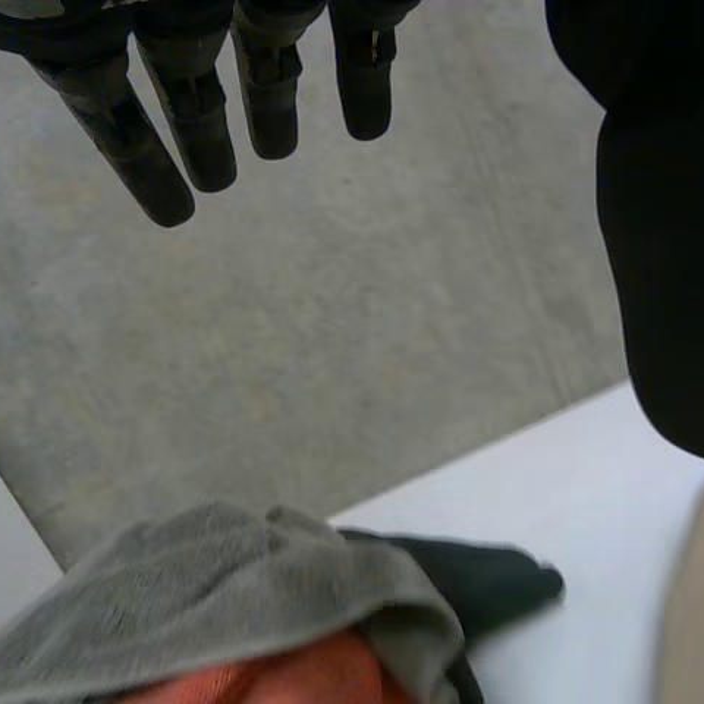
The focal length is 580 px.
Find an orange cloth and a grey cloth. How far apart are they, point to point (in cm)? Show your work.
Orange cloth: at (335, 671), depth ≈ 26.0 cm
Grey cloth: at (211, 585), depth ≈ 27.9 cm
Difference in the image plane ≈ 6.9 cm
Depth difference = 27.9 − 26.0 = 1.9 cm
Total distance = √(difference in the image plane² + depth difference²) = √(6.9² + 1.9²) = 7.2 cm
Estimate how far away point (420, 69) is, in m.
0.549
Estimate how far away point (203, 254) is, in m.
0.557
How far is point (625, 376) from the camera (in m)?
0.644
